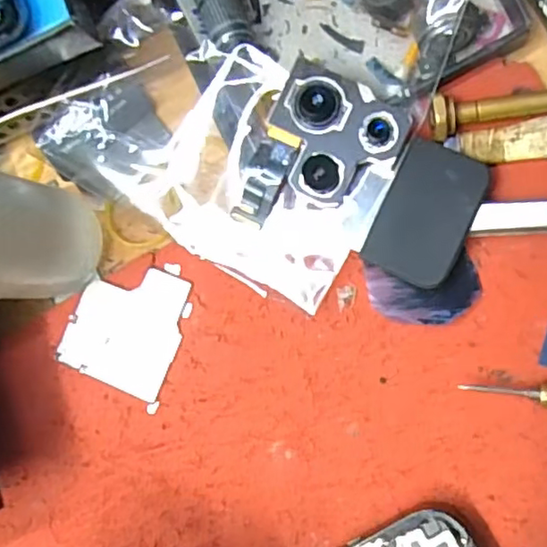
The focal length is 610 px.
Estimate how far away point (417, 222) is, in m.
0.174
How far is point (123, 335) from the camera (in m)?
0.191
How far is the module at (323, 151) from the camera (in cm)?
17.7
